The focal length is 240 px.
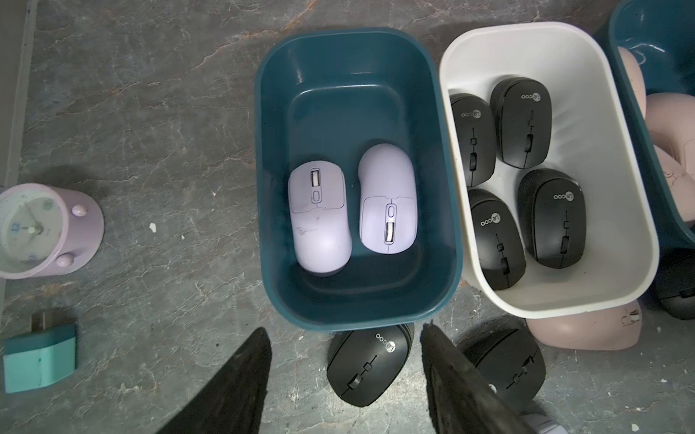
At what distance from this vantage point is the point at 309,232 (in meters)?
0.227

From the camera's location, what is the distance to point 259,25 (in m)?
0.297

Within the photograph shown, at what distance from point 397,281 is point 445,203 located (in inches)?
3.61

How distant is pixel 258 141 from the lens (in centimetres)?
20.8

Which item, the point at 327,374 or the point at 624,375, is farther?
the point at 624,375

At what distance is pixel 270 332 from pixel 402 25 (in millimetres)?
366

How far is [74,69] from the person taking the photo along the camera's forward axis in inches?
11.23

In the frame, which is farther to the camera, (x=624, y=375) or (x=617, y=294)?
(x=624, y=375)

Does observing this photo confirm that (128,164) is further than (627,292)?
Yes

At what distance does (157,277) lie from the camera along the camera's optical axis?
256 millimetres

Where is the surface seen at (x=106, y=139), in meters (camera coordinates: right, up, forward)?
(-0.272, 0.072, 0.275)

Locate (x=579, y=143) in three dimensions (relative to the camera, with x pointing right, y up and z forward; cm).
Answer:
(24.1, 6.2, 25.1)

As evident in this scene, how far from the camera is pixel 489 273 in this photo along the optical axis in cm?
24.0

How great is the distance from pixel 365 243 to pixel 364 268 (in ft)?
0.097

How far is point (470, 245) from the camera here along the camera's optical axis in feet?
0.655

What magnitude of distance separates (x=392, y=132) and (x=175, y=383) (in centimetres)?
33.3

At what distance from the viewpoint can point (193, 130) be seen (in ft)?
0.911
